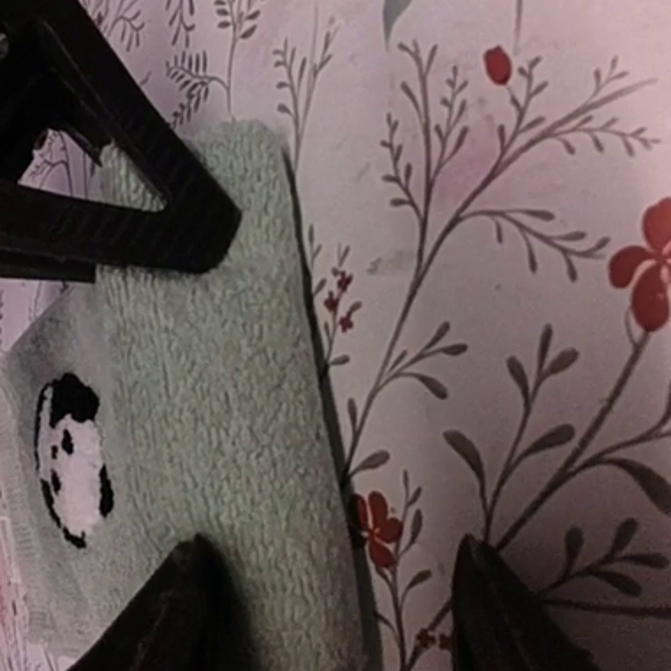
The fingertips would draw even with the towel at pixel <185, 383> after a forward move of 36 mm.
The arm's lateral step to align the jaws with the towel at pixel <185, 383> is 31 mm left.
Projected onto the approach axis, the distance from the fingertips to the black-and-white panda motif comes to 66 mm.
The lateral shift required before the jaws line up with the black-and-white panda motif is 84 mm left.
